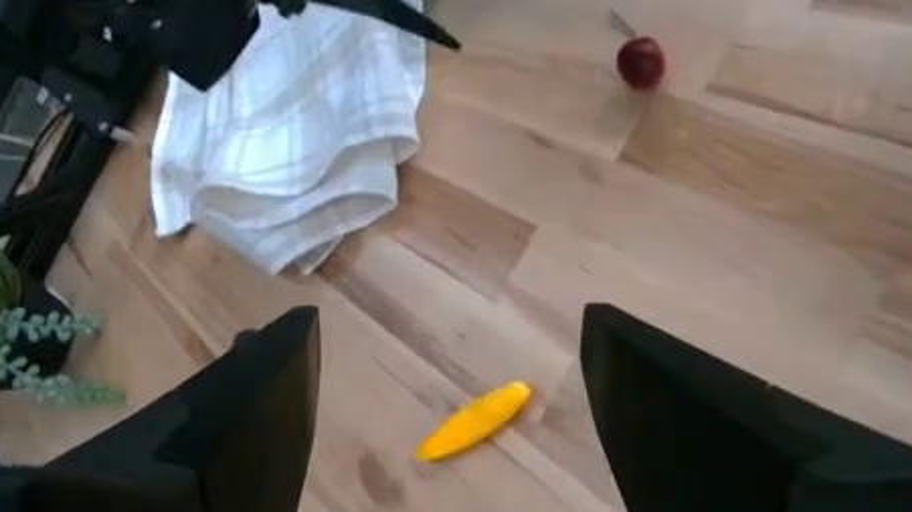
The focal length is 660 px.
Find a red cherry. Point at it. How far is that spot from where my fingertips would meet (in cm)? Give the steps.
Where the fingertips would meet: pixel (460, 329), depth ~ 10.9 cm
Red cherry: pixel (642, 63), depth ~ 29.7 cm
Forward = object depth - fingertip depth = 29.7 - 10.9 = 18.8 cm
Right of the fingertips ~ 10.1 cm
Down from the fingertips ~ -8.9 cm
Total distance = sqrt(forward**2 + right**2 + down**2) = sqrt(18.8**2 + 10.1**2 + (-8.9)**2) = 23.1 cm
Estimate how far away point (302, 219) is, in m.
0.395
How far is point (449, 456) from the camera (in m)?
0.316
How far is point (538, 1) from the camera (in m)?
0.369
